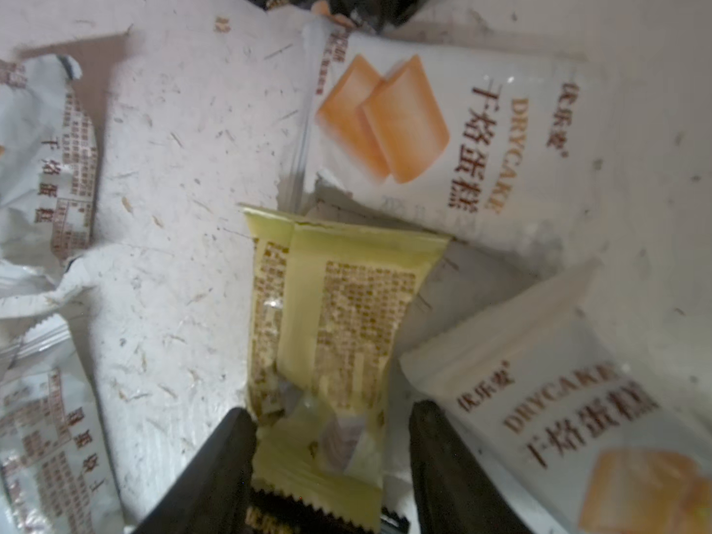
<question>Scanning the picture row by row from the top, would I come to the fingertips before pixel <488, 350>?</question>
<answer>no</answer>
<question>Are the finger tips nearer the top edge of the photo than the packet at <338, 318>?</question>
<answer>no</answer>
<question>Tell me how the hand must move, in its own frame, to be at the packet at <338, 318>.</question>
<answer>right: 0.3 centimetres, then up: 3.0 centimetres, then forward: 0.9 centimetres</answer>
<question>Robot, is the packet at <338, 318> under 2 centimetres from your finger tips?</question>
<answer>no</answer>
